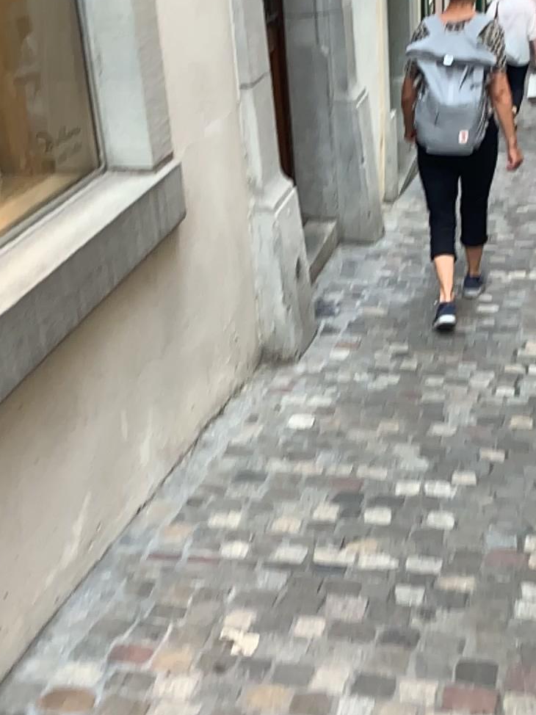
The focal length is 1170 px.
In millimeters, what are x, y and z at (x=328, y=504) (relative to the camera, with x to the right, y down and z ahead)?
(171, 412, 3275)

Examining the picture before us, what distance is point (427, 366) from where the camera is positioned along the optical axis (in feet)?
14.2

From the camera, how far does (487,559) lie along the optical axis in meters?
2.96

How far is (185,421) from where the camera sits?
379 cm

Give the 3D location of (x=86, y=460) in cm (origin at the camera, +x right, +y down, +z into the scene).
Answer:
(-47, 26, 303)

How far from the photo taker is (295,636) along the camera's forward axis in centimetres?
265

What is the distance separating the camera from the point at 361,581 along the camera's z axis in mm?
2871

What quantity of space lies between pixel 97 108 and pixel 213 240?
779mm

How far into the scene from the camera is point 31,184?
3302mm

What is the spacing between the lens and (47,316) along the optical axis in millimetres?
2672

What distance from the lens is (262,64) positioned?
479 cm

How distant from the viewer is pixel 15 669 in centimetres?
253

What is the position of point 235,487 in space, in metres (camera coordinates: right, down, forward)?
(-0.09, 0.38, 3.40)
